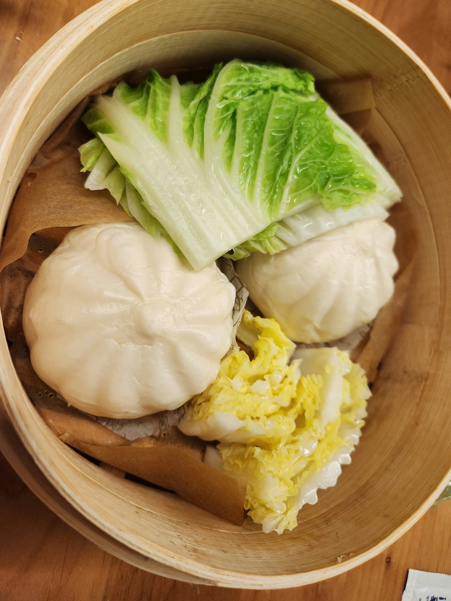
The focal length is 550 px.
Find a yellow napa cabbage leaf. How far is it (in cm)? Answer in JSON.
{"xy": [281, 419], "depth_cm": 25.9}
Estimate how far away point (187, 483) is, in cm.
24.5
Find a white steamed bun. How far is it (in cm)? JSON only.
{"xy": [125, 322], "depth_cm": 22.9}
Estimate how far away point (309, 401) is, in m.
0.267
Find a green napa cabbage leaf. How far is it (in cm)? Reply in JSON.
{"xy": [233, 156], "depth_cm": 24.1}
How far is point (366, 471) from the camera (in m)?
0.278
